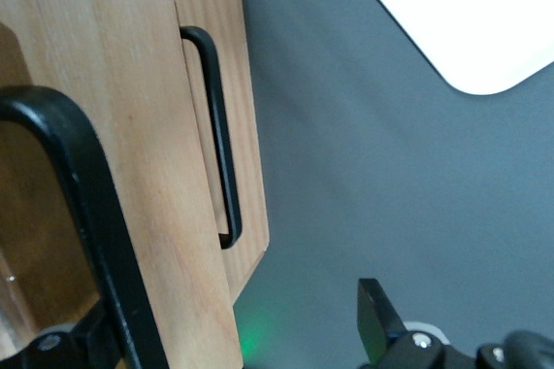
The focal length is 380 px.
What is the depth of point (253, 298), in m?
0.507
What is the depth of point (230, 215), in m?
0.280
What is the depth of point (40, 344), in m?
0.097
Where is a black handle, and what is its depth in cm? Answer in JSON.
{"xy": [197, 35], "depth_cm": 23.4}
